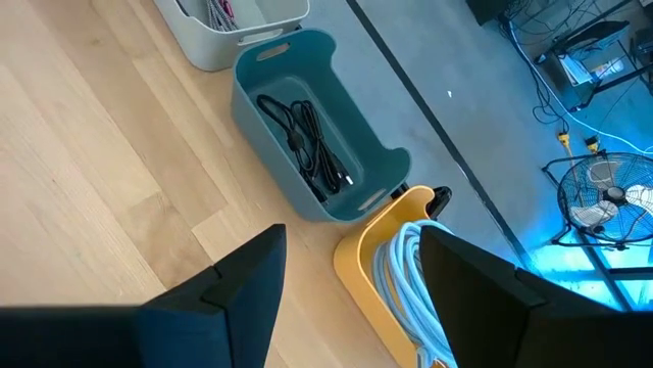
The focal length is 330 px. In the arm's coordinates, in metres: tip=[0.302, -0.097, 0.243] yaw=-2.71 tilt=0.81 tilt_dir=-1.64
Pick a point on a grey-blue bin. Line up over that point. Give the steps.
Grey-blue bin: at (305, 122)
Going straight down, the gripper lands at: (219, 277)
Offset right in the image: about 0.083 m
Offset up in the image: about 0.187 m
Image right, in the arm's axes = (cos(yaw), sin(yaw)) = (cos(-2.71), sin(-2.71)) = (-0.908, -0.418)
Image up, in the arm's axes = (-sin(yaw), cos(yaw)) = (0.418, -0.908)
Move = offset right * image right + offset up * image up = 0.083 * (-0.908, -0.418) + 0.187 * (0.418, -0.908) = (0.003, -0.204) m
New position = tip + move = (0.302, -0.097) + (0.003, -0.204) = (0.305, -0.301) m
Distance to move = sqrt(0.003^2 + (-0.204)^2) = 0.204 m
Lined up to begin with (within 0.02 m)? 0.204 >= 0.02, so no
